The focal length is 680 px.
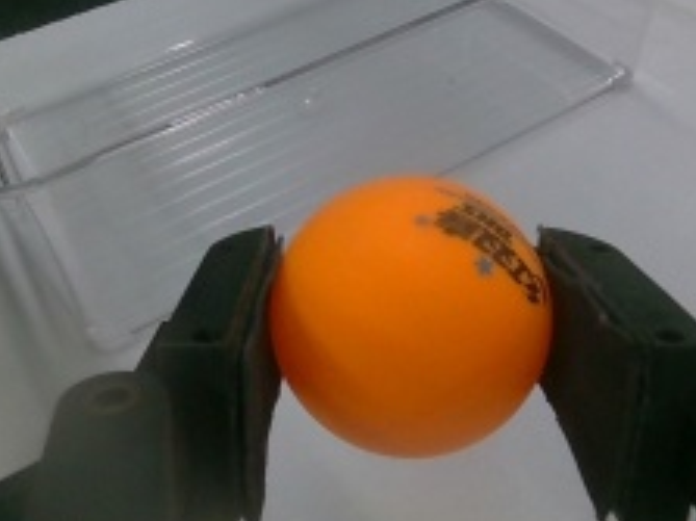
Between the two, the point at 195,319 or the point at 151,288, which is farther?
the point at 151,288

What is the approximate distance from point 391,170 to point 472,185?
0.032 meters

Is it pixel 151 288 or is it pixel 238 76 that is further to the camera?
pixel 238 76

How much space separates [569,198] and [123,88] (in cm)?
21.0

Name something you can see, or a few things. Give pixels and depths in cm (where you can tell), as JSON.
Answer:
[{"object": "orange ball", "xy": [410, 316], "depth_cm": 7.8}, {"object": "clear tray", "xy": [310, 67]}]

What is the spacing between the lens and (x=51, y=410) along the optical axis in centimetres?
21.4

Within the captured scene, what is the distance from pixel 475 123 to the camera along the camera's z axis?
281mm

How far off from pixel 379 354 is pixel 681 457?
3.4 centimetres

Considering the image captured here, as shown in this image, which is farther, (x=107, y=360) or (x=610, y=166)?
(x=610, y=166)

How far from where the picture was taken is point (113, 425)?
0.211 ft

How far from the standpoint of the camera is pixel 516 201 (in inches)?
10.16

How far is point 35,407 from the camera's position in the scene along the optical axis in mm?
215

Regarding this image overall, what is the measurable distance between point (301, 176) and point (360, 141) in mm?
30

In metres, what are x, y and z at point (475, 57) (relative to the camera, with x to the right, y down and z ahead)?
(0.043, -0.069, 0.227)

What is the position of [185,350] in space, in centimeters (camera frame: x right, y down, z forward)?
(-1.7, 0.9, 7.2)

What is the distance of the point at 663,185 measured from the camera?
25.7cm

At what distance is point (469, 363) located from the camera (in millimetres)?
79

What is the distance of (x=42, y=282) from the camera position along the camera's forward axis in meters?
0.249
